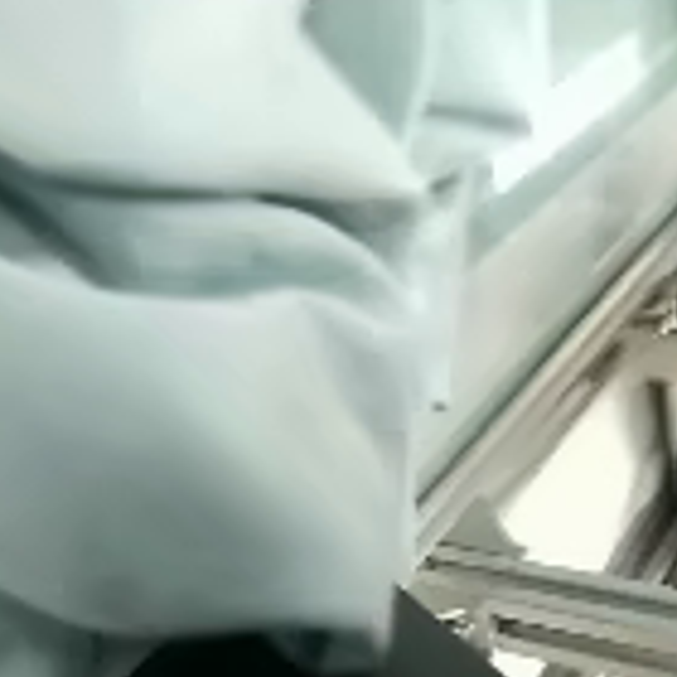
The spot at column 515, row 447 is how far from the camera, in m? Approximately 0.404 metres
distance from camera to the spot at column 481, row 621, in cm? Approximately 31.6 centimetres
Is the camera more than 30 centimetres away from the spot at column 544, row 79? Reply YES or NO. YES
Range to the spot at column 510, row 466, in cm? Approximately 39.9 centimetres
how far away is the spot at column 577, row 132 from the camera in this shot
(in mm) Approximately 461 millimetres
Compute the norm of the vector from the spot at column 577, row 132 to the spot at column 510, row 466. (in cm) Approximately 14.3 centimetres
